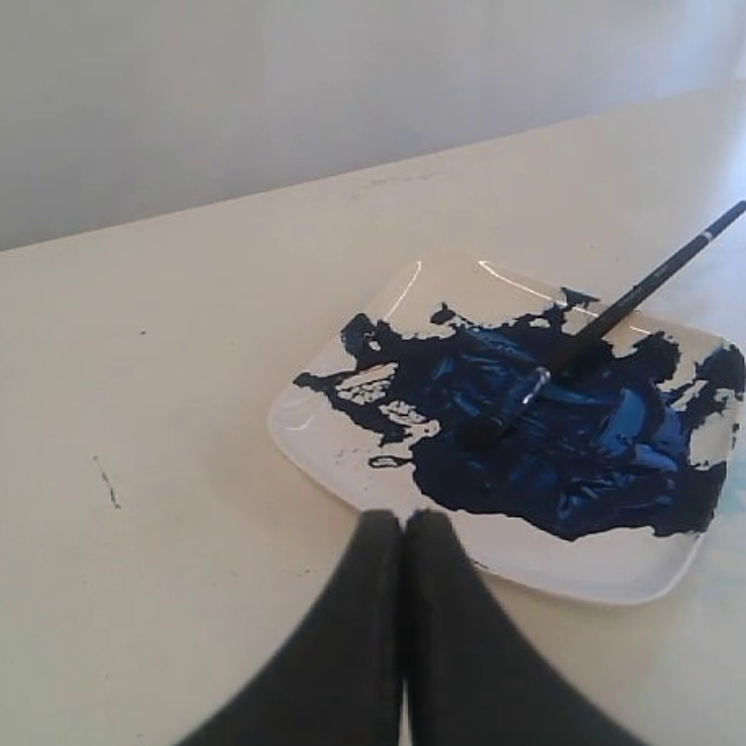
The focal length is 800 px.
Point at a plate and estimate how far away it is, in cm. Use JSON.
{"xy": [593, 573], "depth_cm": 38.8}
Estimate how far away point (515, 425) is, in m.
0.463
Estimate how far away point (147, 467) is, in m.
0.436
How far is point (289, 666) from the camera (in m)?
0.076
